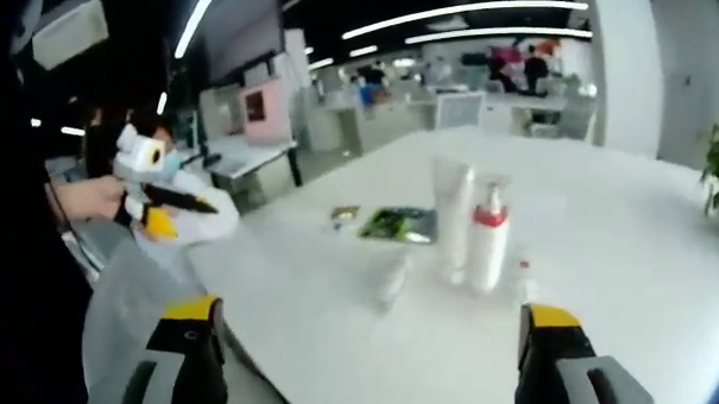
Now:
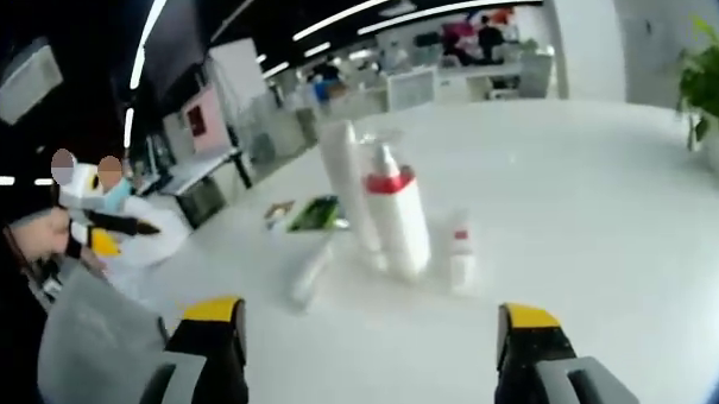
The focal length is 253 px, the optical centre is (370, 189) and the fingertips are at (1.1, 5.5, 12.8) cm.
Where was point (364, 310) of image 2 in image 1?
[443, 317]
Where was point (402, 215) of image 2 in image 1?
[495, 244]
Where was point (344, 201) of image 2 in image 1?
[445, 224]
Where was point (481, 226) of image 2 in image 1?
[537, 258]
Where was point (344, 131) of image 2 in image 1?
[465, 170]
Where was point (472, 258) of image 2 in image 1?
[530, 283]
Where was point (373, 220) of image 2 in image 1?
[466, 244]
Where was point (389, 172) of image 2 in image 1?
[493, 210]
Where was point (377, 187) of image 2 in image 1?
[480, 220]
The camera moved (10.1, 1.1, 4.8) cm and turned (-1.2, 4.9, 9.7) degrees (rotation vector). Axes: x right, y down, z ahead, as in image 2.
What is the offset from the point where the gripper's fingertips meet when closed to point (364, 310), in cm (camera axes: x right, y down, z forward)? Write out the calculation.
Same point in image 1: (443, 317)
Lens distortion: too large to triangulate
Estimated depth: about 25.2 cm
Right of the camera: about -0.7 cm
Down from the camera: about 13.2 cm
From the fingertips = (right, down, depth) - fingertips = (-0.7, 13.2, 25.2) - (1.1, 5.5, 12.8) = (-1.8, 7.7, 12.4) cm
Would closing now pinch that exact spot? no
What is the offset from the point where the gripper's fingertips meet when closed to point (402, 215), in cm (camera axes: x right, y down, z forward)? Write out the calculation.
Same point in image 1: (495, 244)
Lens distortion: too large to triangulate
Estimated depth: about 22.9 cm
Right of the camera = (x - centre x) * depth / focal length = (402 - 370) * 22.9 / 253 = 2.9 cm
Down from the camera = (y - centre y) * depth / focal length = (215 - 189) * 22.9 / 253 = 2.4 cm
From the fingertips = (right, down, depth) - fingertips = (2.9, 2.4, 22.9) - (1.1, 5.5, 12.8) = (1.8, -3.1, 10.1) cm
Would closing now pinch that exact spot? no
